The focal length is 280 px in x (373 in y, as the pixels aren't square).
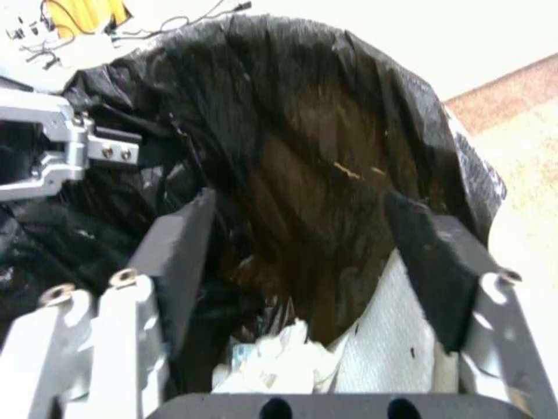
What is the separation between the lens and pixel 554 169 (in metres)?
0.707

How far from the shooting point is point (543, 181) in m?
0.686

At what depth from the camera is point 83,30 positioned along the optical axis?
1.683 m

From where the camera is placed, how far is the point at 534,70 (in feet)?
3.159

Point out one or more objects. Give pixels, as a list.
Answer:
- white slipper (383, 343)
- crumpled tissue (273, 361)

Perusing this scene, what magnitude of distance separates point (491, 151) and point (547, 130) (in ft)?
0.605

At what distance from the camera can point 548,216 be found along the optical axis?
628 millimetres

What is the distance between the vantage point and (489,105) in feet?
2.889

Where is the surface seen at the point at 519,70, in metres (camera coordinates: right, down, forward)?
(0.813, -0.354, 0.947)

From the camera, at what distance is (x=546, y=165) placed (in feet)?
2.344

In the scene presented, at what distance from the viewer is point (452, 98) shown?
35.11 inches

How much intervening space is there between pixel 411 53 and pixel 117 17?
177.1 centimetres

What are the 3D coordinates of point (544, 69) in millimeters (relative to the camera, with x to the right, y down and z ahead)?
(905, -360, 958)
